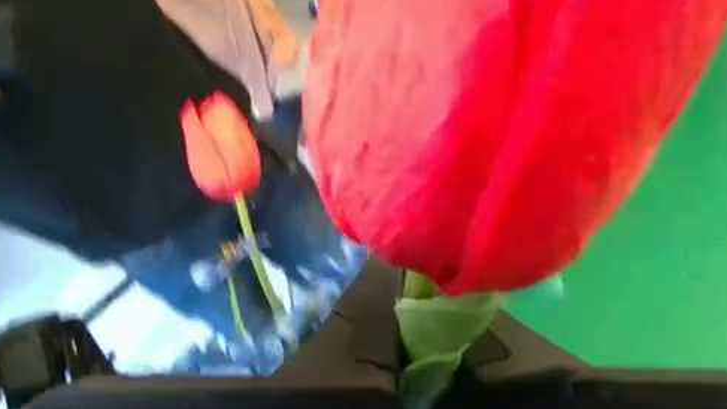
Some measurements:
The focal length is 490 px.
Compare the depth of the spot at (x=688, y=360) and the spot at (x=354, y=306). Which is farther? Answer in a sentence.
My answer is the spot at (x=688, y=360).

Check which of the spot at (x=705, y=224) and the spot at (x=444, y=205) is farther from the camera. Answer in a sentence.
The spot at (x=705, y=224) is the farther one.

The spot at (x=63, y=361) farther than the spot at (x=387, y=272) by, in mm? Answer in a sentence.
The spot at (x=63, y=361) is 351 millimetres farther back.

Estimate the distance that separates the spot at (x=354, y=306) and the spot at (x=705, y=224). (in mm) Tell me briefly.
506 millimetres or so.

How far apart are the spot at (x=387, y=272) and the spot at (x=688, y=360) in real space, point to point, in mm? Tell me briefly.
Estimated: 407 millimetres.

